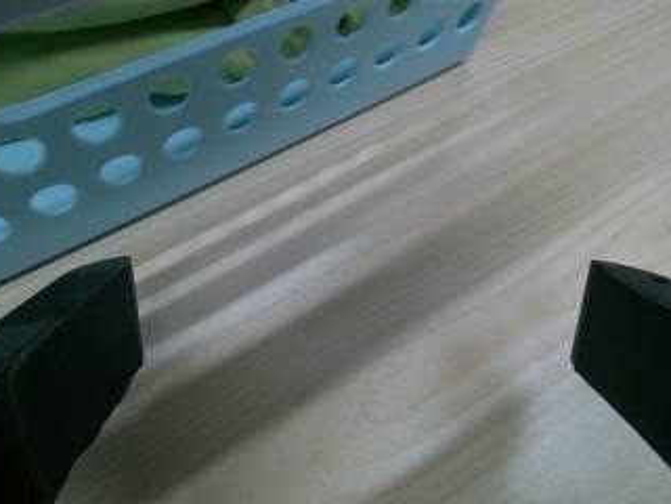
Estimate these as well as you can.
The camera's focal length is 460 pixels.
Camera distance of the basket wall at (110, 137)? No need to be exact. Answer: 9cm.
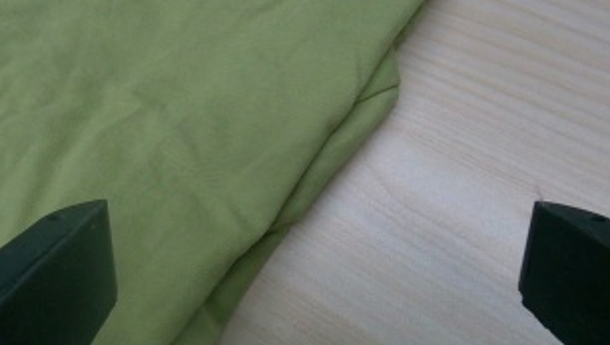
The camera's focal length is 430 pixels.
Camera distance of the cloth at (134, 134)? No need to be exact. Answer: 16cm.
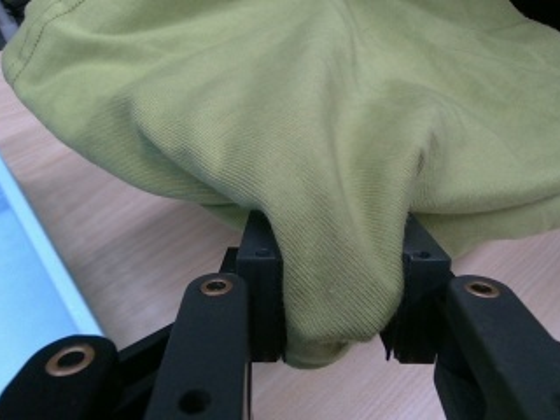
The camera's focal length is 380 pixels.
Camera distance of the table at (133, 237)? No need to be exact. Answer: 24cm.
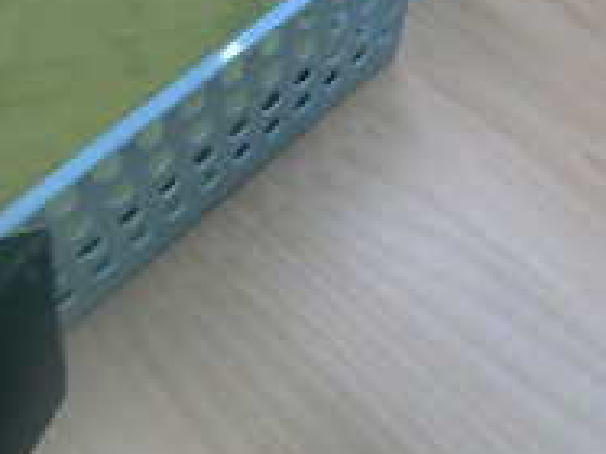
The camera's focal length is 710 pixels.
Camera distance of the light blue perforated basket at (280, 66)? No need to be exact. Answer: 22cm.
